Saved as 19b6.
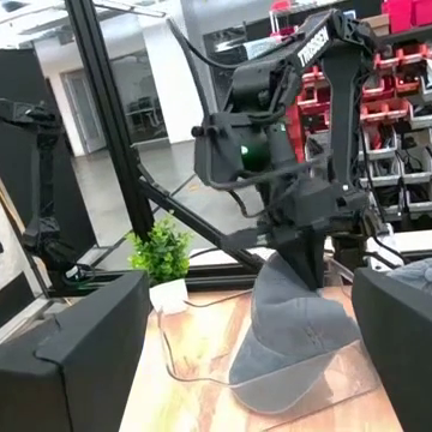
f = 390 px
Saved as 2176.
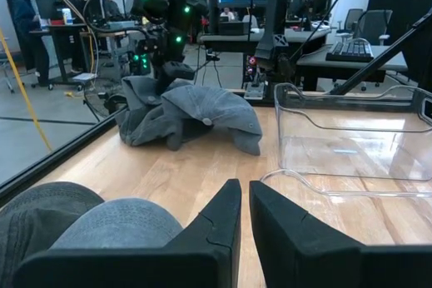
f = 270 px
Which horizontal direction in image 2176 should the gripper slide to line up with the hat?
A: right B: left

B

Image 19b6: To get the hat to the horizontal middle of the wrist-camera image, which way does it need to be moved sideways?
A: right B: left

B

